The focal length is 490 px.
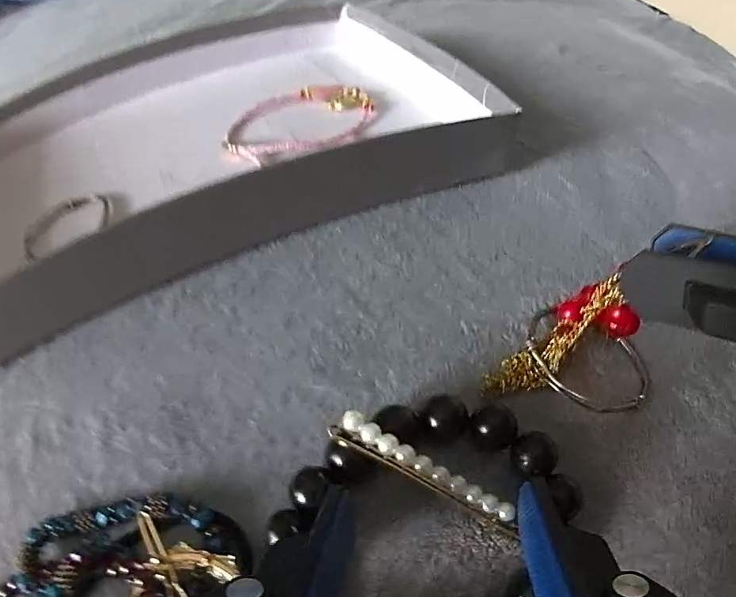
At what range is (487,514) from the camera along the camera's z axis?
0.393 feet

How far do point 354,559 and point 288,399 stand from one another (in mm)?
52

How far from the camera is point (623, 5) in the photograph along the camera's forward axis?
0.62 meters

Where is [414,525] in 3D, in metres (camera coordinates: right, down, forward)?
(0.012, 0.061, 0.121)

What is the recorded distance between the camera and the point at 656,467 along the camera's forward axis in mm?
130

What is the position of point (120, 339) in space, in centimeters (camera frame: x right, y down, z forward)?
(-8.9, 1.1, 15.8)

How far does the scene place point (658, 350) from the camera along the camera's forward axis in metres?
0.16

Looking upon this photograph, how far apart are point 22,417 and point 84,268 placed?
0.06 metres

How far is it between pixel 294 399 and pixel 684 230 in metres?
0.13

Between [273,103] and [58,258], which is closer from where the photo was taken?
[58,258]

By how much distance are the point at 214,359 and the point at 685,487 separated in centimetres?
16.1

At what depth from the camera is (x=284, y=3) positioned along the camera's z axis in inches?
17.01

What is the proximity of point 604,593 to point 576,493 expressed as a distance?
0.07m

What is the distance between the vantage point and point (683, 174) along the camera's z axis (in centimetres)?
26.1

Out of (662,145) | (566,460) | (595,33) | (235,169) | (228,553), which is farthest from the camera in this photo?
(595,33)

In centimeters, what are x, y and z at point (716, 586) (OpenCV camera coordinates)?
(10.5, 8.5, 10.1)

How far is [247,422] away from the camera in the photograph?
140 mm

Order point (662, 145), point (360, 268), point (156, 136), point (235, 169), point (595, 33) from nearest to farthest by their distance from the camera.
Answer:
point (360, 268) < point (235, 169) < point (156, 136) < point (662, 145) < point (595, 33)

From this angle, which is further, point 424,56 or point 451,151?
point 424,56

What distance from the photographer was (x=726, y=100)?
15.28 inches

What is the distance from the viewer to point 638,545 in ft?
0.37

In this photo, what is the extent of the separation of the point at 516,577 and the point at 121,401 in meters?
0.13

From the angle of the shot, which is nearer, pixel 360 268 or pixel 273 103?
pixel 360 268
